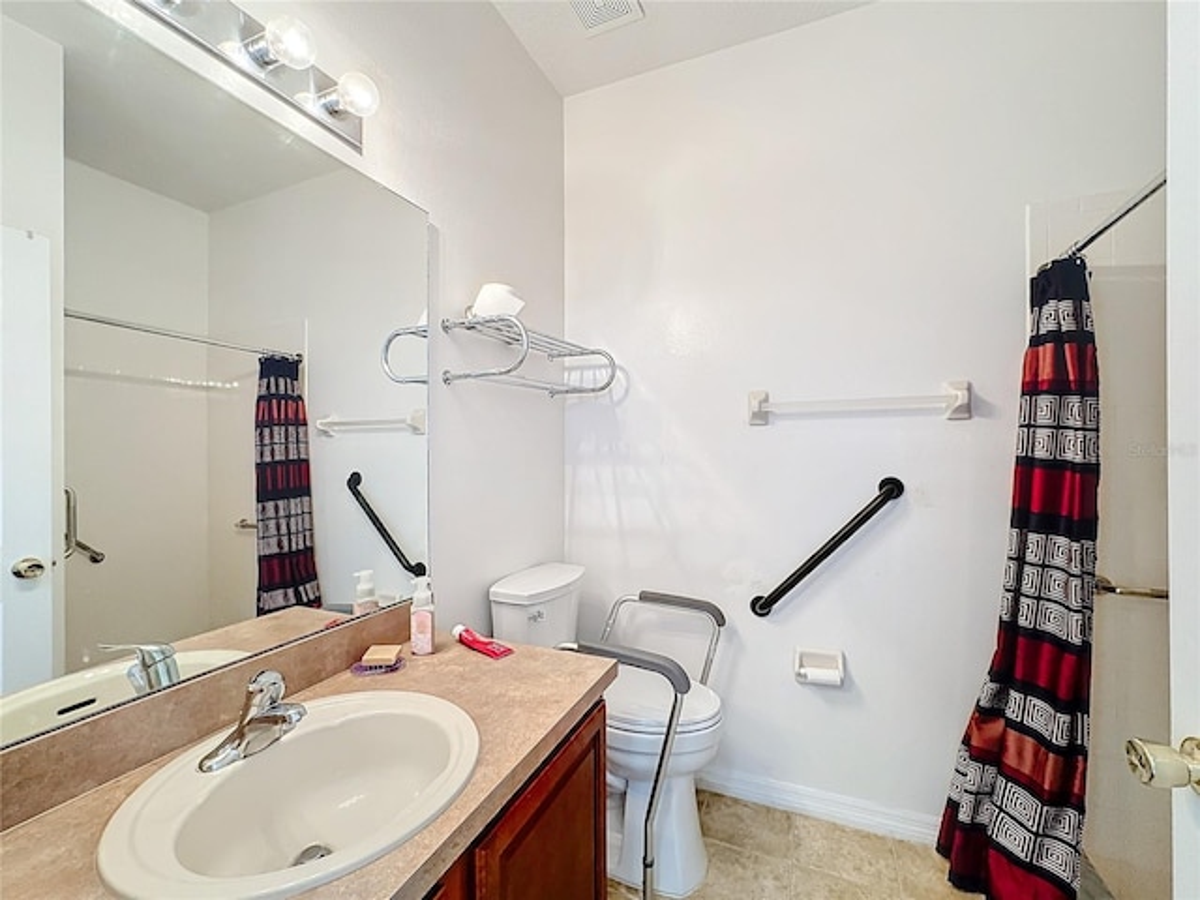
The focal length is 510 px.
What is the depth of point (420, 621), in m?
1.15
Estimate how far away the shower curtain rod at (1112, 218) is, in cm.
119.0
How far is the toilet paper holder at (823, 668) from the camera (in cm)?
168.9
